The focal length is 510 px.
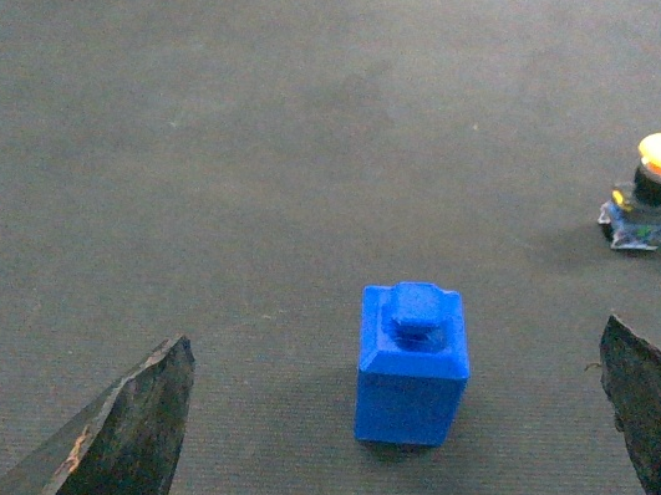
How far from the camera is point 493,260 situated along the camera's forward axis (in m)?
0.339

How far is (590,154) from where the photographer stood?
432mm

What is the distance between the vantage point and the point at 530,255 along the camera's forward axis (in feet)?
1.119

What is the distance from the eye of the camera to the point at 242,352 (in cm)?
28.9

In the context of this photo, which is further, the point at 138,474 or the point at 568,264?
the point at 568,264

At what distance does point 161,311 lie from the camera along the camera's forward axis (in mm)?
311

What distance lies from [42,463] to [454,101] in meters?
0.498

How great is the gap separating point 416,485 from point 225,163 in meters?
0.290

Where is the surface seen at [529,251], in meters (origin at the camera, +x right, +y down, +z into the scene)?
(0.138, 0.003, 0.344)

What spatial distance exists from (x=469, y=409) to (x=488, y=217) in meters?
0.160

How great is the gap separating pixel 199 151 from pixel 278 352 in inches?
8.72

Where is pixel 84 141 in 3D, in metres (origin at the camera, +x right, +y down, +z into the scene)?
(-0.216, -0.094, 0.447)

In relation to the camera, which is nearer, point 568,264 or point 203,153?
point 568,264

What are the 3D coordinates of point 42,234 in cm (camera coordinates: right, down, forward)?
(-20.2, -0.9, 36.1)

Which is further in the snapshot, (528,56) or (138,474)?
(528,56)

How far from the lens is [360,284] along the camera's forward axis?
1.066ft

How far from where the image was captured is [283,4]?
69.7 cm

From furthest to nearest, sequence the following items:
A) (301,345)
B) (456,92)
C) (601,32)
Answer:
(601,32) → (456,92) → (301,345)

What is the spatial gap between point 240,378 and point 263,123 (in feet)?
0.876

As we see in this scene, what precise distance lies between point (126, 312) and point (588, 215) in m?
0.329

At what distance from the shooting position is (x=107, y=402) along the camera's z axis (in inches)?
3.03

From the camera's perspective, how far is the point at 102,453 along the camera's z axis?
7.3 cm

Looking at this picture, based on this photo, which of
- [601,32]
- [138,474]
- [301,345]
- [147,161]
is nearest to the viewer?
[138,474]
